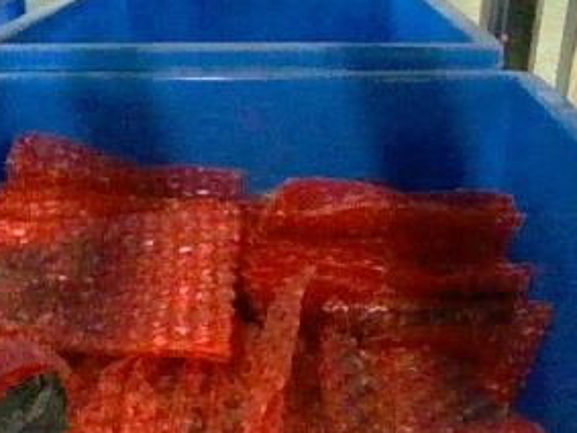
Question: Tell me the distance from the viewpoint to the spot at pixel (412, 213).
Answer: 418 mm.

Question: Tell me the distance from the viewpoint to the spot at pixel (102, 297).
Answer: 385 mm.

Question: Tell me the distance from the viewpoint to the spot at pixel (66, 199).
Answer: 455 mm.

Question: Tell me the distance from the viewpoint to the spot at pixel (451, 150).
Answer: 510 mm.

